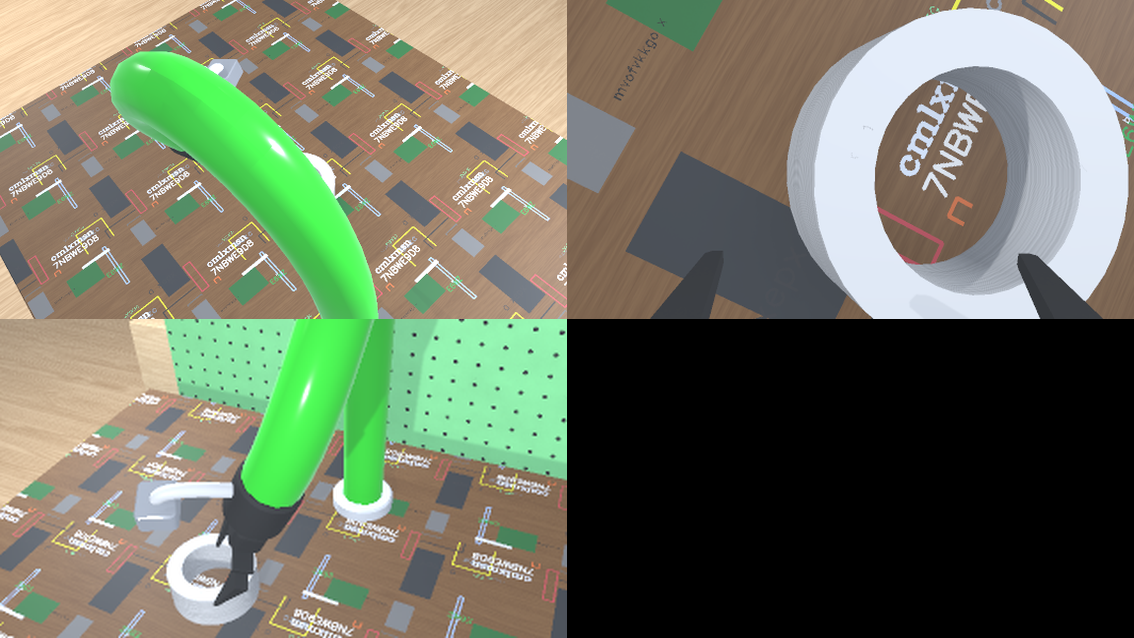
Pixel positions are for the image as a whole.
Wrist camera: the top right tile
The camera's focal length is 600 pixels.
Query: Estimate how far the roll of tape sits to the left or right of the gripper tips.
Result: right 70 millimetres
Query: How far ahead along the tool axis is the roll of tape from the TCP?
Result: approx. 78 millimetres
